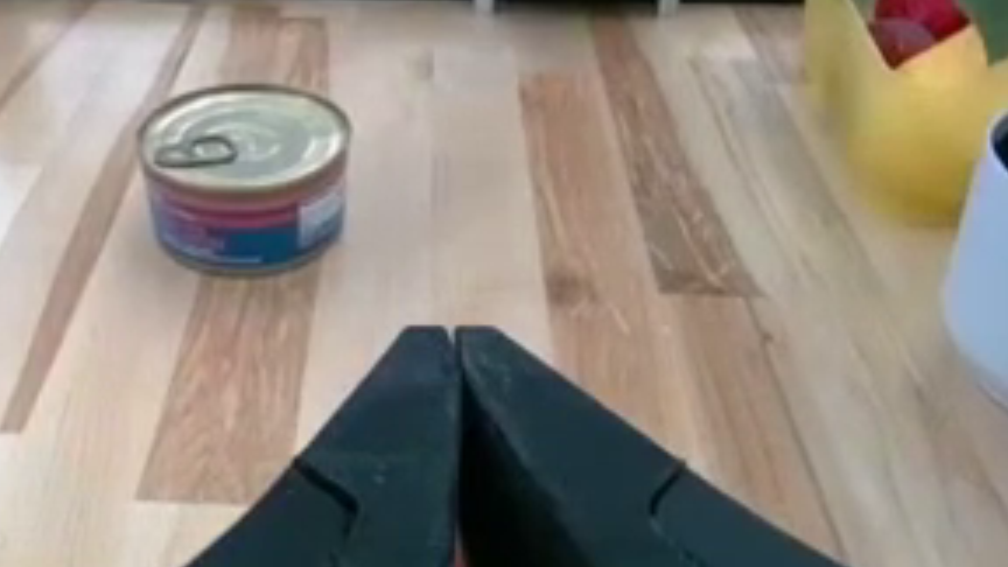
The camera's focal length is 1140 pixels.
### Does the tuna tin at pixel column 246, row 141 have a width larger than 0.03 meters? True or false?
true

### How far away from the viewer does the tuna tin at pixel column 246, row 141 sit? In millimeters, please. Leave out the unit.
456

